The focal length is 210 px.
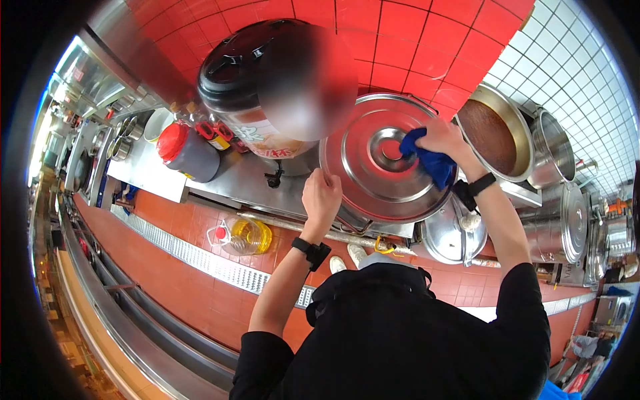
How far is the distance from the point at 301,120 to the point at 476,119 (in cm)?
79.7

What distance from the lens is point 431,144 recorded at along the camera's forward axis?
39.7cm

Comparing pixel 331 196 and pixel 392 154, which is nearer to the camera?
pixel 331 196

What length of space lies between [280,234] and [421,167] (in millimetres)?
1354

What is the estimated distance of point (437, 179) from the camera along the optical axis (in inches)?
18.07

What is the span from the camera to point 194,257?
152.0cm

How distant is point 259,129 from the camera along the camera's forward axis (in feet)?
1.223

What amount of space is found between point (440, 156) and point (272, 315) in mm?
470

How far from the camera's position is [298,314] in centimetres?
59.0

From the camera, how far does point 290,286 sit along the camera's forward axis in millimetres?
365

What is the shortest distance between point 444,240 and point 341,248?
84.3cm

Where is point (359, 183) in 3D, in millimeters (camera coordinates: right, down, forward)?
(52, -55, 490)

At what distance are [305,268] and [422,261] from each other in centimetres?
138.3

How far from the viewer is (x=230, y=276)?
1.499 meters

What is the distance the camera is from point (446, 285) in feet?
4.775

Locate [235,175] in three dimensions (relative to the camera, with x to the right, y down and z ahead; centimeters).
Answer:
(-44.8, -13.7, 80.9)

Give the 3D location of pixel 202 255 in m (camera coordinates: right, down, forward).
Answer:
(-1.234, 0.445, 1.531)

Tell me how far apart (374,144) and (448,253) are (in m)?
0.591

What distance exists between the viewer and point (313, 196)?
0.440 meters
